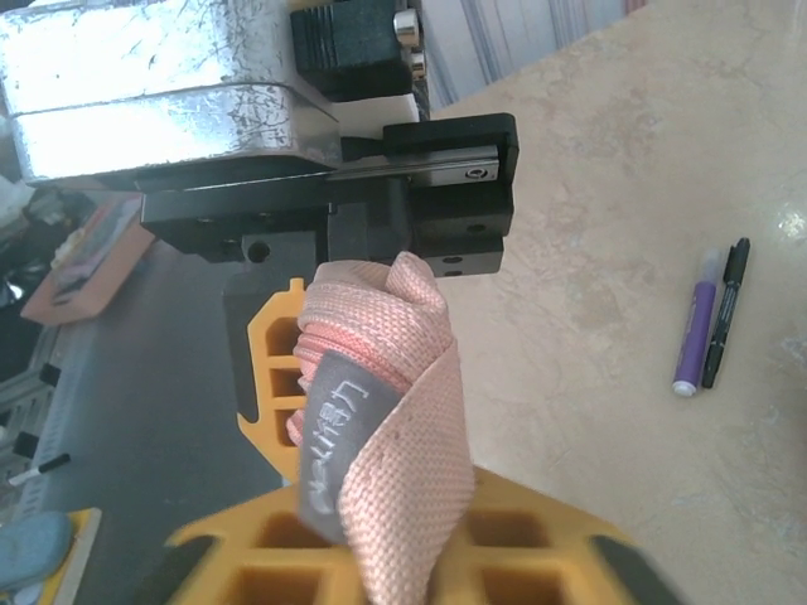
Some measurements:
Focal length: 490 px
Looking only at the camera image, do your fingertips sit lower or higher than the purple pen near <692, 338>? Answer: lower
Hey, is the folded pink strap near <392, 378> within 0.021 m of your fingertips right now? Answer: no
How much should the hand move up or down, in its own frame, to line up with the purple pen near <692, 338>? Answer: down by 0.119 m
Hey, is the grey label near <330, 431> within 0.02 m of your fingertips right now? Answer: no
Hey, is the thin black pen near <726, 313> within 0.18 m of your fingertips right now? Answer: no
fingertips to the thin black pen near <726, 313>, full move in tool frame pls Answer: right by 0.250 m; down by 0.104 m; forward by 0.272 m
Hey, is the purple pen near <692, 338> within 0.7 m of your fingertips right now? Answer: yes
